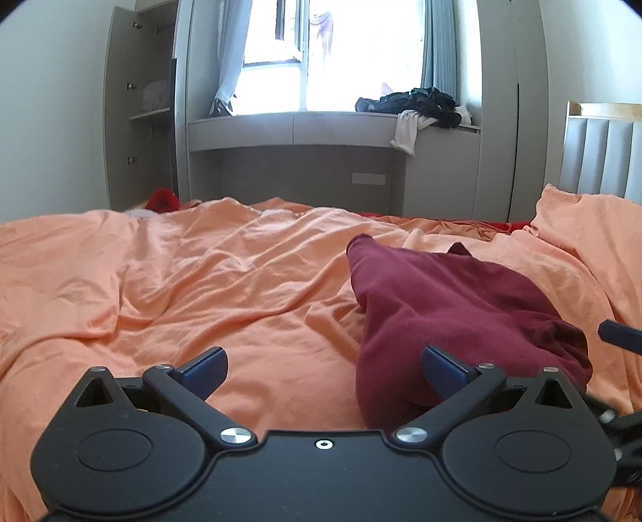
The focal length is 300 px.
As seen in the photo, which lies farther from the camera: the surface at (372, 137) or the surface at (316, 146)? the surface at (316, 146)
How far away does the surface at (96, 339) sit from the point where this was shot? 0.29 m
Estimate the distance from the camera to the surface at (351, 185). 2.21 m
Depth to the surface at (427, 200), please. 1.71 m
For this photo, is the surface at (72, 308) or the surface at (242, 105) closer to the camera? the surface at (72, 308)
